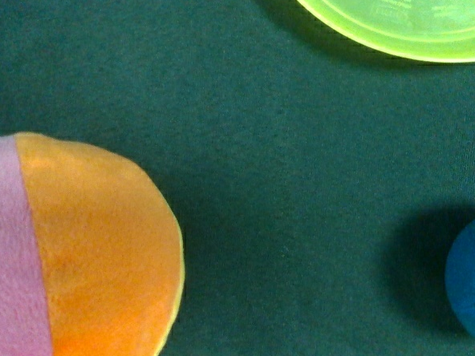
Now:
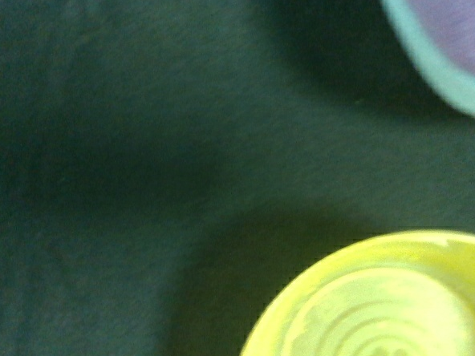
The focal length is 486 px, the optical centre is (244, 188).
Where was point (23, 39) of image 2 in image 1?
out of view
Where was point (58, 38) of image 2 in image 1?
out of view
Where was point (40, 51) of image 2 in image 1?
out of view
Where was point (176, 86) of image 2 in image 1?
out of view
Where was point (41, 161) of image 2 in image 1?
out of view
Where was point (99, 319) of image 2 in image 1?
out of view
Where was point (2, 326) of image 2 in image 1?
out of view
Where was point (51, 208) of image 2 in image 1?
out of view
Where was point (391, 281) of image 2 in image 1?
out of view
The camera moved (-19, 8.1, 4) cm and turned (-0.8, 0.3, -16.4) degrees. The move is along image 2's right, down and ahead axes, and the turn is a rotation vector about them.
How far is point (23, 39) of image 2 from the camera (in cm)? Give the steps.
Same point in image 1: out of view, so can't triangulate
Depth by eye ≈ 19.4 cm
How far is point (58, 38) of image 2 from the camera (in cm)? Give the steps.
Same point in image 1: out of view, so can't triangulate
Depth by eye ≈ 19.4 cm
